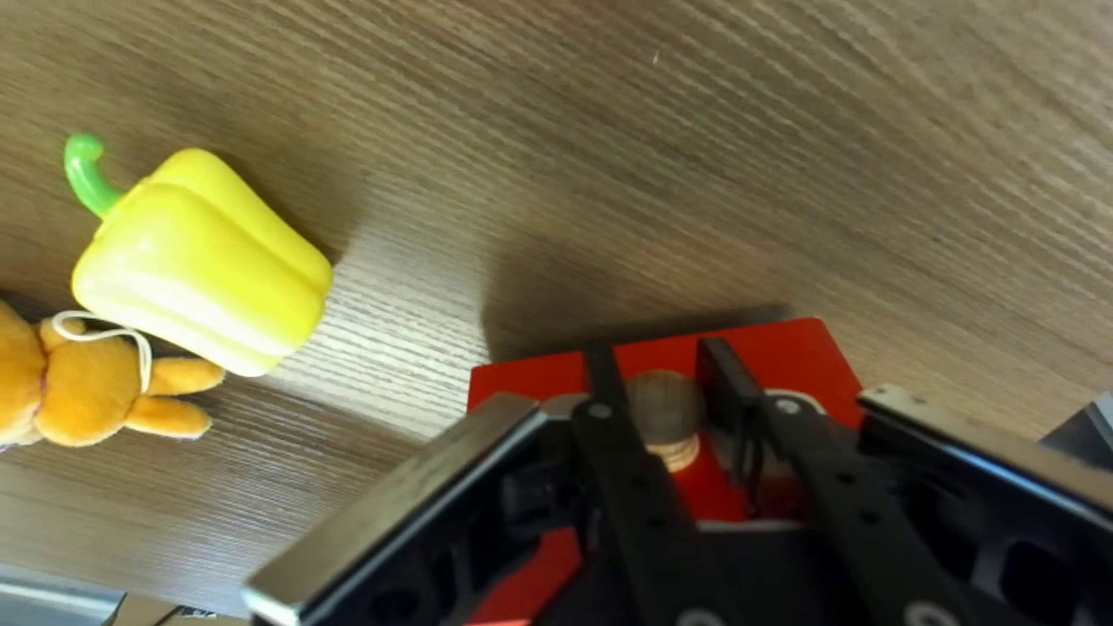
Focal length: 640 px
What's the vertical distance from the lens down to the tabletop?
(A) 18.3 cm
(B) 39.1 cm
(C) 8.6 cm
A
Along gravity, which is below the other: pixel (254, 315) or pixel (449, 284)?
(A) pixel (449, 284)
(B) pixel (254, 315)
A
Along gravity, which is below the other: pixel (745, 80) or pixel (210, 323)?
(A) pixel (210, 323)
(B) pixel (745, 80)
B
